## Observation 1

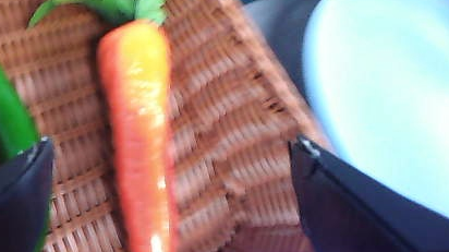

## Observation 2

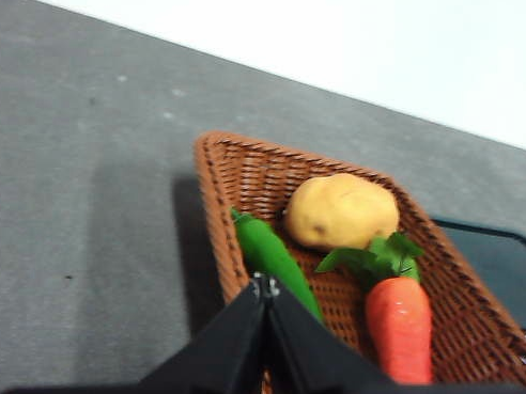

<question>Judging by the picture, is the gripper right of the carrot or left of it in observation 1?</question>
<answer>Right.</answer>
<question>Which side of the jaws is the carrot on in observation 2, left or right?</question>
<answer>Right.</answer>
